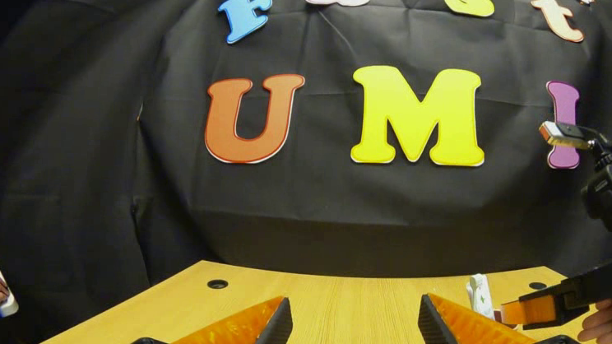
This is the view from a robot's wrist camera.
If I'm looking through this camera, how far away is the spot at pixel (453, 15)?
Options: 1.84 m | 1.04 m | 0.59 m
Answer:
0.59 m
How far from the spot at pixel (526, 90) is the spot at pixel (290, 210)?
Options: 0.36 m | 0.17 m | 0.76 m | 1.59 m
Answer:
0.76 m
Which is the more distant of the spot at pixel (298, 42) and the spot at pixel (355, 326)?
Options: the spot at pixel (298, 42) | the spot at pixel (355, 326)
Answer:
the spot at pixel (298, 42)
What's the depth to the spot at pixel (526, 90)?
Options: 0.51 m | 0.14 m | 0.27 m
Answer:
0.51 m
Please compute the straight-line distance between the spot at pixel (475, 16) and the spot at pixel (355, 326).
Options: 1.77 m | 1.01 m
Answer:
1.01 m
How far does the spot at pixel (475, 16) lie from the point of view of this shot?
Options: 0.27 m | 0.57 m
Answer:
0.57 m
